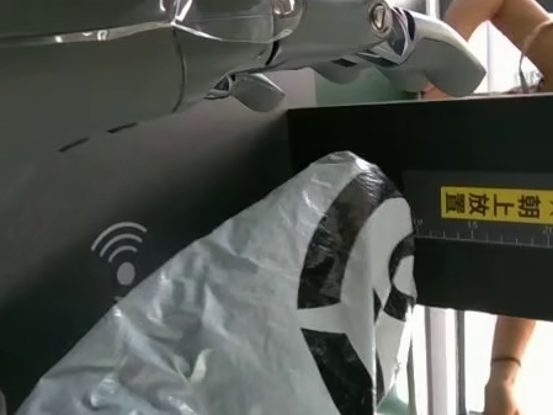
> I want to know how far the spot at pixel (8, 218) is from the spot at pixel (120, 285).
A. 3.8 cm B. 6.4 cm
B
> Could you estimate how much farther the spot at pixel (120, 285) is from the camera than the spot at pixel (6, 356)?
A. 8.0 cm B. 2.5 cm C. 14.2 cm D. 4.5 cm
D
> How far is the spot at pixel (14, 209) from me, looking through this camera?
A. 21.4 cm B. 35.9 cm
A
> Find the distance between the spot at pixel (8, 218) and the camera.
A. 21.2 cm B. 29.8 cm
A
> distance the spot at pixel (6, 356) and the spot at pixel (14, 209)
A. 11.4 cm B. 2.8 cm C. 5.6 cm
C
